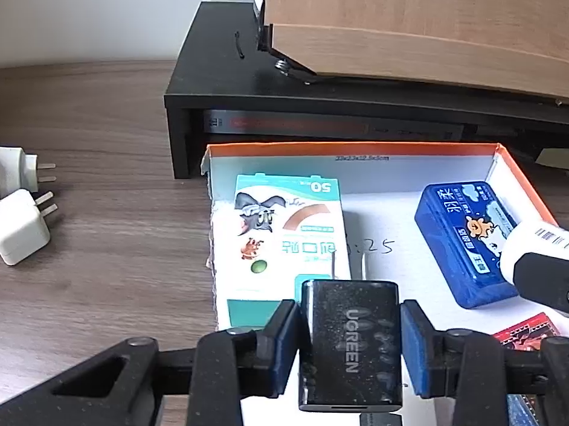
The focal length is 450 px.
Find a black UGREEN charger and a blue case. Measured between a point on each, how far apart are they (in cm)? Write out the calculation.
Black UGREEN charger: at (353, 339), depth ~ 14.0 cm
Blue case: at (464, 224), depth ~ 29.7 cm
Gap in the image plane ~ 8.2 cm
Depth gap = 29.7 - 14.0 = 15.7 cm
Total distance = sqrt(gap in the image plane**2 + depth gap**2) = sqrt(8.2**2 + 15.7**2) = 17.7 cm
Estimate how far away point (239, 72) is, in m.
0.316
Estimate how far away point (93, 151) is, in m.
0.341
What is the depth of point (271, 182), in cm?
29.7
